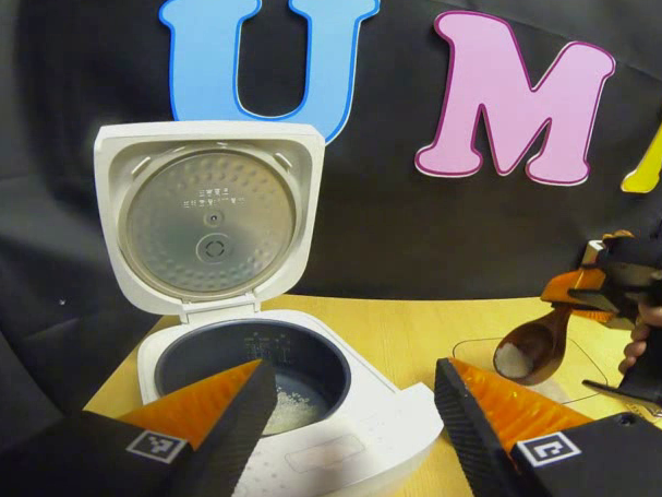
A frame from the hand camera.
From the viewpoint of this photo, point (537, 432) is 3.1 inches away.
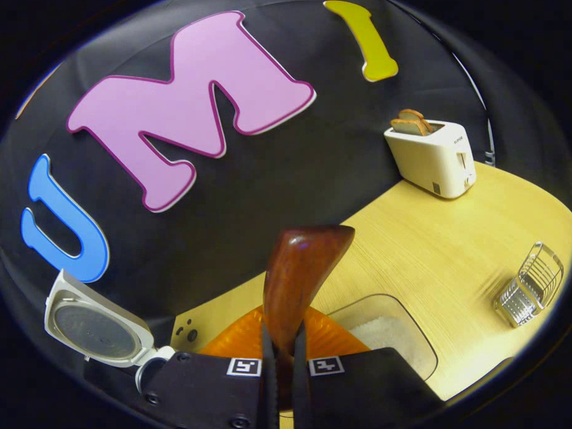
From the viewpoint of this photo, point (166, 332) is 19.5 inches away.
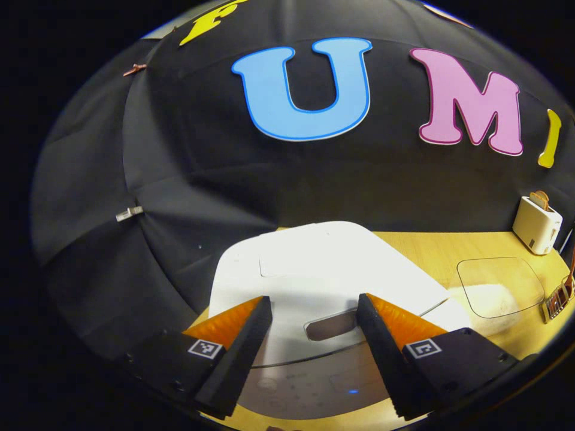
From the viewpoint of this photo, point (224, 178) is 22.5 inches away.
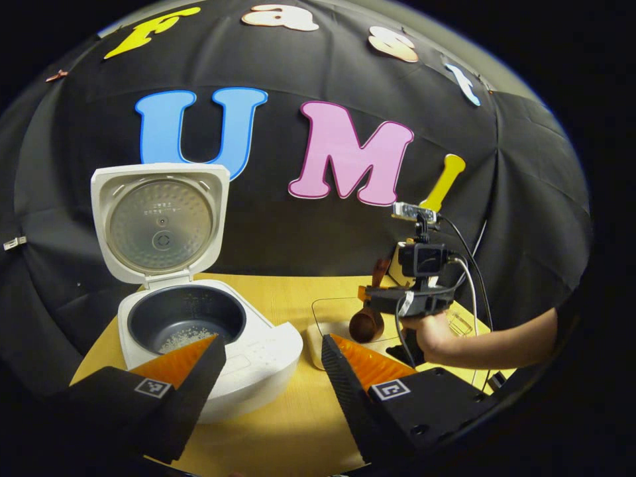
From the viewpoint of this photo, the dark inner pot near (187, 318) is 14.2 inches away.
